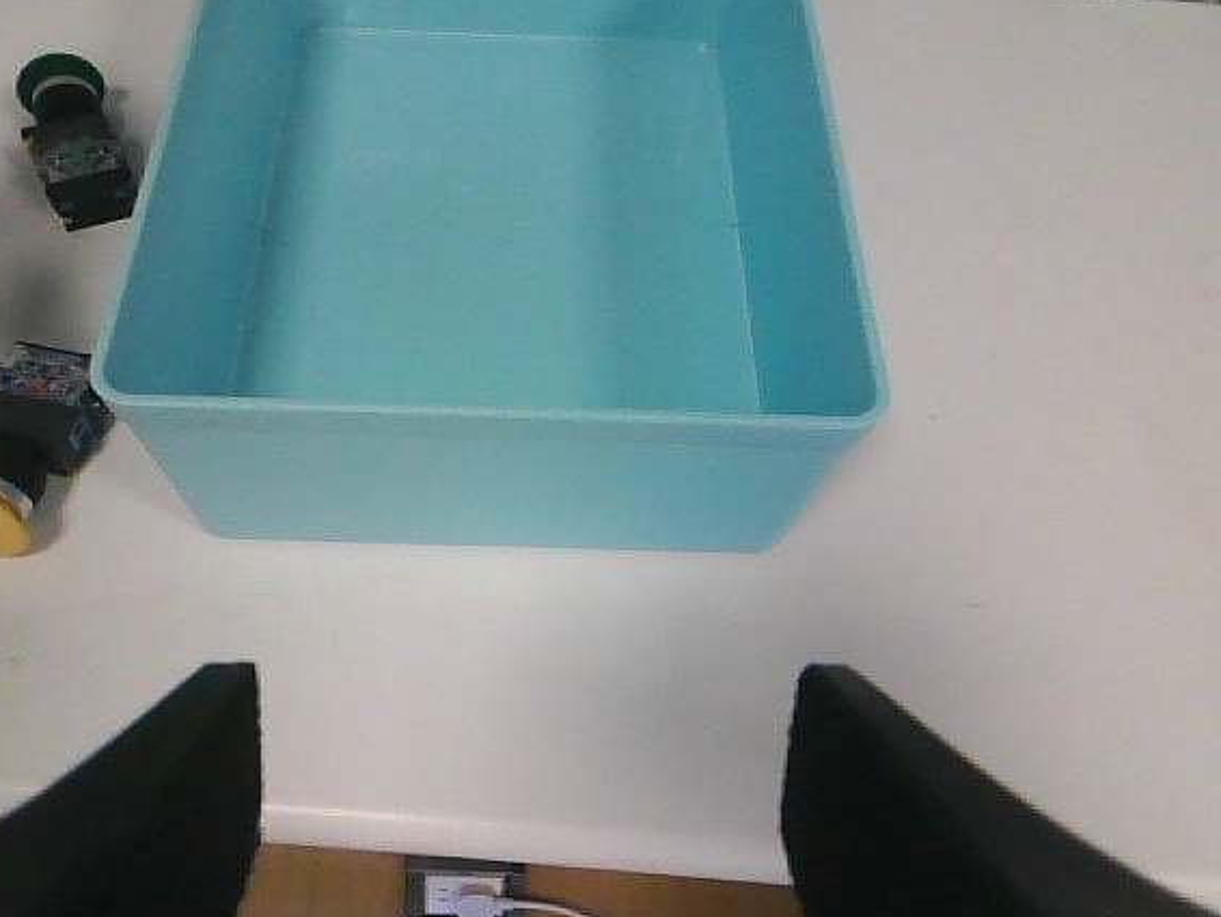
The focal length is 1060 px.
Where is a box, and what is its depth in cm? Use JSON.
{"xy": [495, 270], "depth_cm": 47.3}
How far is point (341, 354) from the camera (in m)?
0.447
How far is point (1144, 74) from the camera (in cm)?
56.1
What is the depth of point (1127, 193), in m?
0.518
